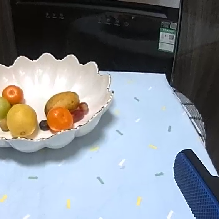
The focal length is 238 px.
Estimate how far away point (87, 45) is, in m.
0.74
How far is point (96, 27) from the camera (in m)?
0.69
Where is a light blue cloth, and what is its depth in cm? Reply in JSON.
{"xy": [81, 197], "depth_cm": 30.8}
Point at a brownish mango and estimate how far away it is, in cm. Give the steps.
Pixel: (63, 102)
Endpoints: (45, 105), (79, 98)
Size in pixels = √((79 − 45)² + (105 − 98)²) = 35 px
True size ≈ 6.7 cm
Distance from the camera = focal length × true size ÷ size in pixels = 238 × 6.7 ÷ 35 = 45.6 cm
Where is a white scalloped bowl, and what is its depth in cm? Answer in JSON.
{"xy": [43, 74], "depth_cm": 54.7}
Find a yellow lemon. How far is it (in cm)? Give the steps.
Pixel: (22, 120)
Endpoints: (6, 123), (37, 118)
Size in pixels = √((37 − 6)² + (123 − 118)²) = 31 px
True size ≈ 5.4 cm
Distance from the camera = focal length × true size ÷ size in pixels = 238 × 5.4 ÷ 31 = 41.5 cm
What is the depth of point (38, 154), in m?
0.38
